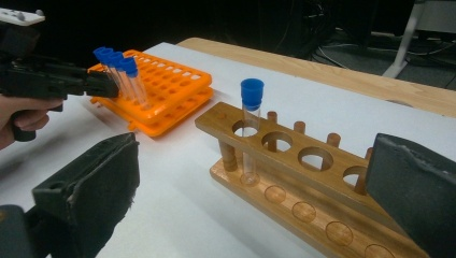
Query: If the photo were rotated 180 degrees, which side of the blue-capped test tube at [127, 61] would the blue cap at [252, 85] be on, right or left?
Result: left
Query: If a divider were set up midway between the blue-capped test tube and the blue cap at [252, 85], which compartment would the blue-capped test tube end up in, from the camera's view: right or left?
Result: left
Query: Pulled directly away from the camera, would the blue cap at [252, 85] lead the way ahead of the blue-capped test tube?
Result: no
Query: If the lens is focused on the blue cap at [252, 85], should I tell the photographer to turn the focus farther or nearer to sharpen the blue-capped test tube?
Result: farther
